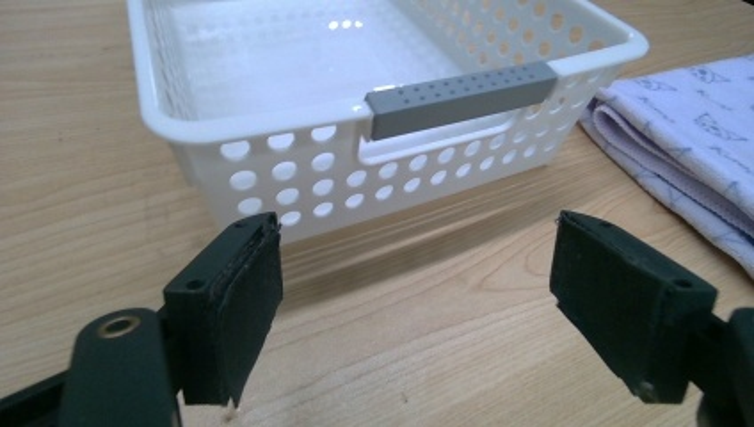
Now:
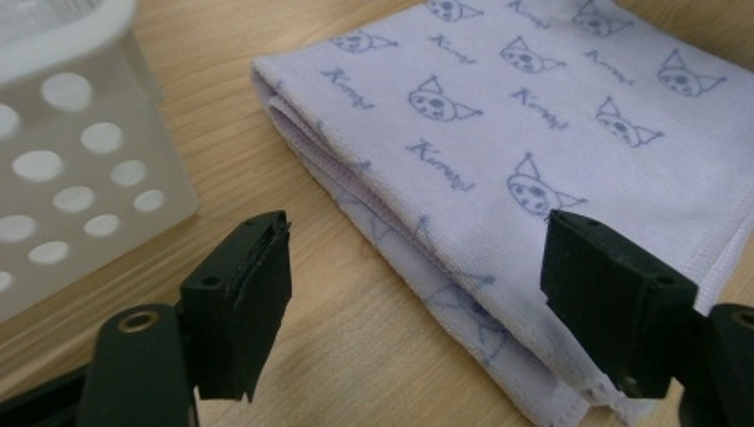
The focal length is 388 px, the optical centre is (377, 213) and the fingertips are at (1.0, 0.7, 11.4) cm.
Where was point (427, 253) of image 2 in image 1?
[723, 209]
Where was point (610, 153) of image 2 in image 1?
out of view
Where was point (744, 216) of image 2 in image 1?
out of view
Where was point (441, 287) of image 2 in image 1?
[731, 230]
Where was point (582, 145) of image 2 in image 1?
out of view
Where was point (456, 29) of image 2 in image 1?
[711, 88]
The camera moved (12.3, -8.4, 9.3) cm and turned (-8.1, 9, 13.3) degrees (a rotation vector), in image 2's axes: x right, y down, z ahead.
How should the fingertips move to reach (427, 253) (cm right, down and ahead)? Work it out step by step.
Match in image 1: (723, 209)
Lens distortion: small
Corrected for the turn = (723, 209) rotated by (8.1, -9, -13.3) degrees = (618, 91)
Parallax in x = 618 - 427 = 191 px
Pixels from centre = 618 - 377 = 241 px
Depth = (focal length * move right - pixels from centre * move ahead) / parallax = (388 * 12.3 - 241 * 9.3) / 191 = (4772.4 - 2241.3) / 191 = 2531.1 / 191 = 13.3 cm
Right of the camera = (x - centre x) * depth / focal length = (427 - 377) * 13.3 / 388 = 1.7 cm
Down from the camera = (y - centre y) * depth / focal length = (253 - 213) * 13.3 / 388 = 1.4 cm
From the fingertips = (right, down, depth) - fingertips = (1.7, 1.4, 13.3) - (1.0, 0.7, 11.4) = (0.7, 0.7, 1.9) cm
Between the fingers? no
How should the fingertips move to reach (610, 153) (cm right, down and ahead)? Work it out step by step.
Match in image 1: out of view, so can't triangulate
Depth by eye ≈ 15.2 cm
Right of the camera = (x - centre x) * depth / focal length = (610 - 377) * 15.2 / 388 = 9.1 cm
Down from the camera = (y - centre y) * depth / focal length = (153 - 213) * 15.2 / 388 = -2.4 cm
From the fingertips = (right, down, depth) - fingertips = (9.1, -2.4, 15.2) - (1.0, 0.7, 11.4) = (8.1, -3.1, 3.8) cm
Between the fingers? no
